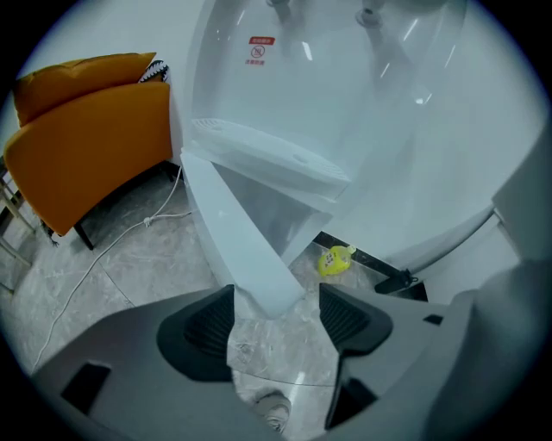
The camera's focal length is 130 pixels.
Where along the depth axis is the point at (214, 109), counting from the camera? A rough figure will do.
15 centimeters
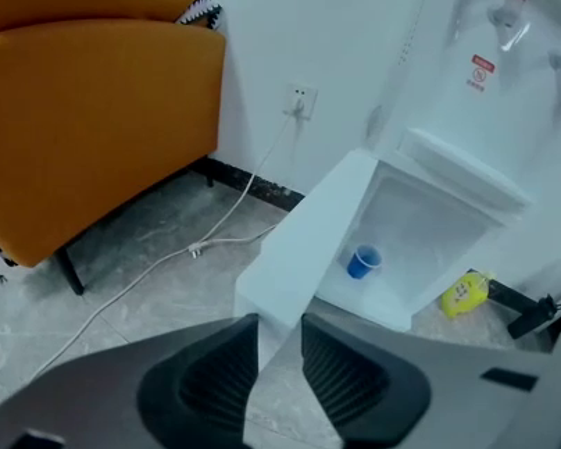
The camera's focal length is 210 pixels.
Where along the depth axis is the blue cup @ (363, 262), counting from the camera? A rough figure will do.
46 centimeters
